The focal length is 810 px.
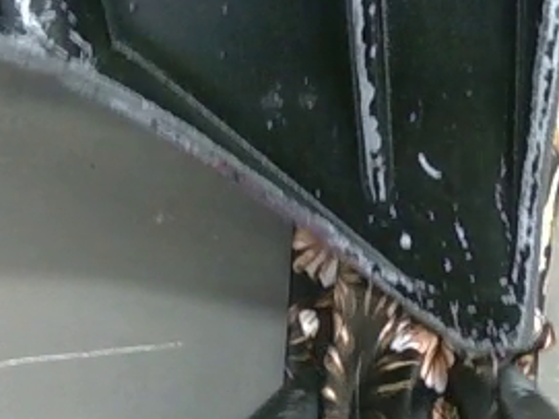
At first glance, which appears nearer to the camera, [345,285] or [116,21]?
[116,21]

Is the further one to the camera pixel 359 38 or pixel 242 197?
pixel 242 197

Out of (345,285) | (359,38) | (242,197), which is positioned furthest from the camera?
(242,197)

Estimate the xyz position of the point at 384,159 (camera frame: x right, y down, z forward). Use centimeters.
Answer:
(1.5, -0.7, 11.2)

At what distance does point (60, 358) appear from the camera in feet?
0.541

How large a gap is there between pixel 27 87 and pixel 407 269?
3.70 inches

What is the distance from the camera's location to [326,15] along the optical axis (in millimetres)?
104

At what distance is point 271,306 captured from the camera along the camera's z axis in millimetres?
158

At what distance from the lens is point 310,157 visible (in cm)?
11.3

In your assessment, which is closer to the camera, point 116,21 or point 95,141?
point 116,21

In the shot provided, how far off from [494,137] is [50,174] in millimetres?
97

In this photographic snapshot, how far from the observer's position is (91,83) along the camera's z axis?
10.4 cm

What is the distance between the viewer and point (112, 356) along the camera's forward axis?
0.163m

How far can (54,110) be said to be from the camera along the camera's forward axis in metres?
0.173

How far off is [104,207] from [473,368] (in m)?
0.082

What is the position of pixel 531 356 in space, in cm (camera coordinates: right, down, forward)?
(4.3, 2.5, 13.4)

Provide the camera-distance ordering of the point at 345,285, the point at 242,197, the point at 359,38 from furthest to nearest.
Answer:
the point at 242,197
the point at 345,285
the point at 359,38

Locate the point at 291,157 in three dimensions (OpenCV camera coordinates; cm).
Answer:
(0.2, -0.7, 11.4)

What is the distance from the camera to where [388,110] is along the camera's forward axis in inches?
4.28

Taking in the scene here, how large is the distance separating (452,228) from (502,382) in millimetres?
29

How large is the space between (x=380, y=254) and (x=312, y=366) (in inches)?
1.10

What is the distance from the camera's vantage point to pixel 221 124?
0.111 meters

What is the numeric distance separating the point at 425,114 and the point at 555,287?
5.8 cm
